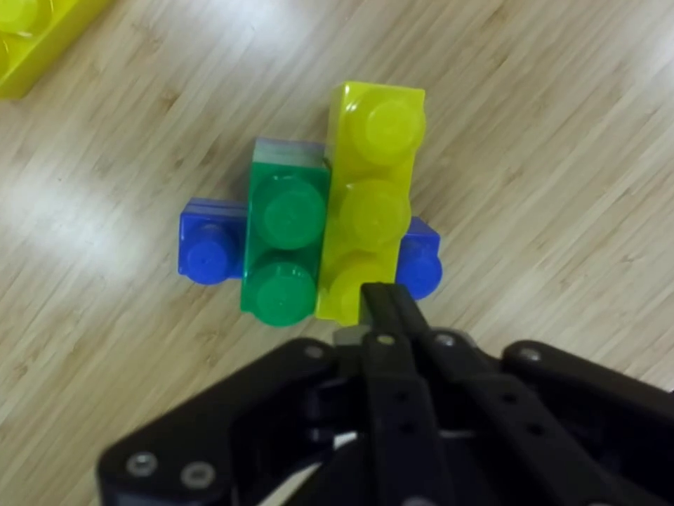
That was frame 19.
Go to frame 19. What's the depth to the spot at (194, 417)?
95 mm
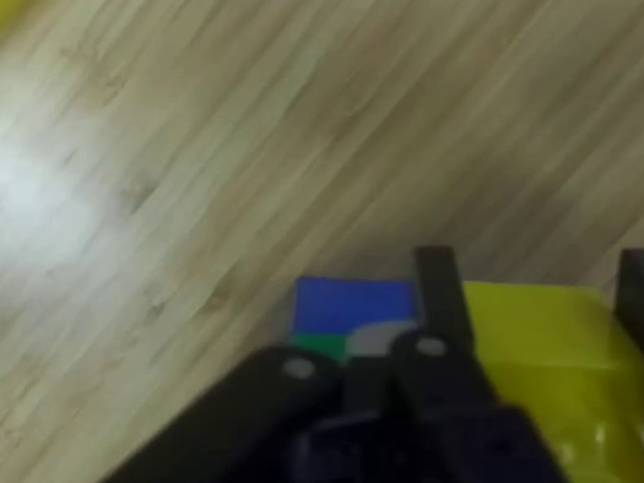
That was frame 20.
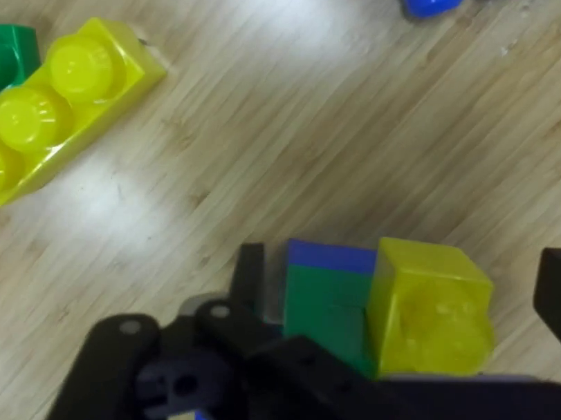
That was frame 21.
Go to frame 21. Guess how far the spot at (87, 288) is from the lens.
289 mm
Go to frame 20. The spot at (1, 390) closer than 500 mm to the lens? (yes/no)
yes
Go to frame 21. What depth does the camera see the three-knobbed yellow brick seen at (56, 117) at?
213 mm
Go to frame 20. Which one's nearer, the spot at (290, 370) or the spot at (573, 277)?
the spot at (290, 370)
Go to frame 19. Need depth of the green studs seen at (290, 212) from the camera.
188 mm
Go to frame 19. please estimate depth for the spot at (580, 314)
367 mm
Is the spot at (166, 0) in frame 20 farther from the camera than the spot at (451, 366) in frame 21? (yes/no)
yes
